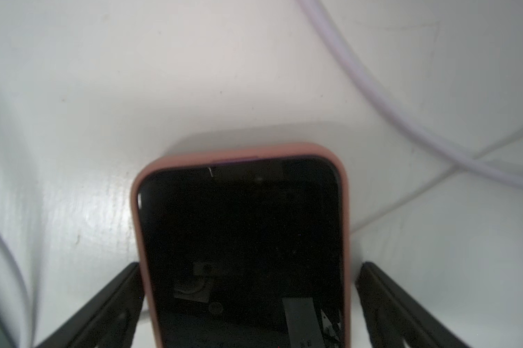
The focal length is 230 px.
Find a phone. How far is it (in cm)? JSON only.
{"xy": [240, 217], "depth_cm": 8.5}
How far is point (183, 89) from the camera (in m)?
0.086
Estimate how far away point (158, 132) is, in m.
0.089
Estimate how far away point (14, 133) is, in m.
0.088
